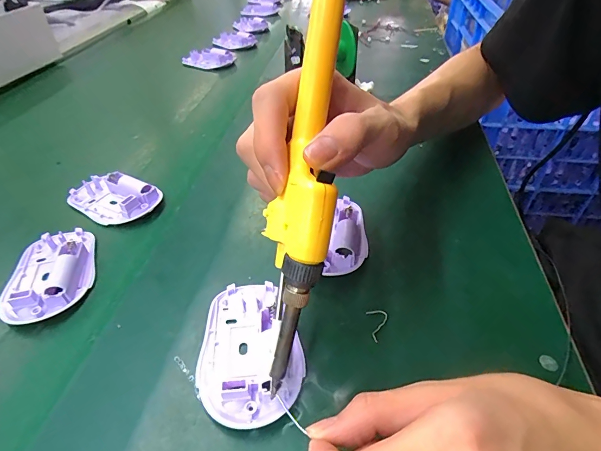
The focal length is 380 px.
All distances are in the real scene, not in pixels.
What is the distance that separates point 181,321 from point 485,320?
0.212 meters

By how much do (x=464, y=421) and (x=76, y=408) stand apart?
0.201 m

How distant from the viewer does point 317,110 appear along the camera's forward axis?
0.624ft

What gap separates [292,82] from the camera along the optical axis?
191mm

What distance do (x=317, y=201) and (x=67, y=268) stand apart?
8.54 inches

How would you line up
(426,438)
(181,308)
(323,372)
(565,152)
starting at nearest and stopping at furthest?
(426,438) < (323,372) < (181,308) < (565,152)

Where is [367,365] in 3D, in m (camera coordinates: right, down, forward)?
(0.041, 0.086, 0.231)

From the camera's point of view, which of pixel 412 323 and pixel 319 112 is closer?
pixel 319 112

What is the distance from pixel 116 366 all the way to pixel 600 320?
0.364m

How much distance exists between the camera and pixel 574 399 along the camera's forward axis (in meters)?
0.173

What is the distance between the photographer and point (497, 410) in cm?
14.5

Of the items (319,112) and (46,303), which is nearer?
(319,112)

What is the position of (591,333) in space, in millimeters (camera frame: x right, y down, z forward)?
(233, 86, 303)

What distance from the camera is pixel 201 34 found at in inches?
45.94

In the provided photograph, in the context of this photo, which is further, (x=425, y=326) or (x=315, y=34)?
(x=425, y=326)

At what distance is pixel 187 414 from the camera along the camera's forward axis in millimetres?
216

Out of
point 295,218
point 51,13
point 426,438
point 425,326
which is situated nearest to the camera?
point 426,438

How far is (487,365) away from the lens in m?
0.231

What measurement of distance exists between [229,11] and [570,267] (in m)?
1.406

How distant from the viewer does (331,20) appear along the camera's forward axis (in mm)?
183

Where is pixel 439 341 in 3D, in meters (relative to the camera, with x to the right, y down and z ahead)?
(0.090, 0.075, 0.244)

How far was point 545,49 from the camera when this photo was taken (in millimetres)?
329

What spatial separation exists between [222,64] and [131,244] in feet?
1.371
